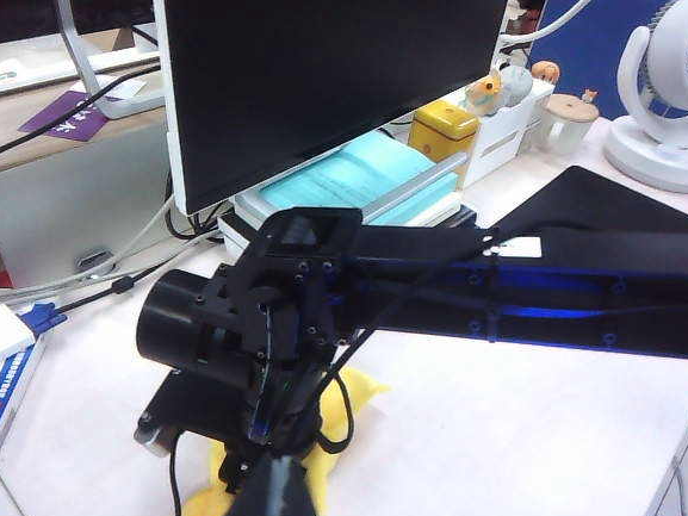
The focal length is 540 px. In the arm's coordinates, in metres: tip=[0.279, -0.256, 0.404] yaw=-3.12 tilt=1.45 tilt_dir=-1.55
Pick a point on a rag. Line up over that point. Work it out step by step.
Rag: at (336, 398)
Where the gripper would land: below the picture
Gap right in the picture: about 0.022 m
Gap up in the picture: about 0.279 m
Picture right, in the arm's axes = (cos(yaw), sin(yaw)) = (cos(-3.12), sin(-3.12)) = (-1.000, -0.022)
Picture up, in the arm's axes = (-sin(yaw), cos(yaw)) = (0.022, -1.000)
Move = gap right * picture right + gap up * picture up = 0.022 * (-1.000, -0.022) + 0.279 * (0.022, -1.000) = (-0.016, -0.279) m
Goal = tip + move = (0.279, -0.256) + (-0.016, -0.279) = (0.263, -0.535) m
Length of the move = sqrt((-0.016)^2 + (-0.279)^2) = 0.279 m
Lined up already (within 0.02 m)? 0.279 >= 0.02, so no
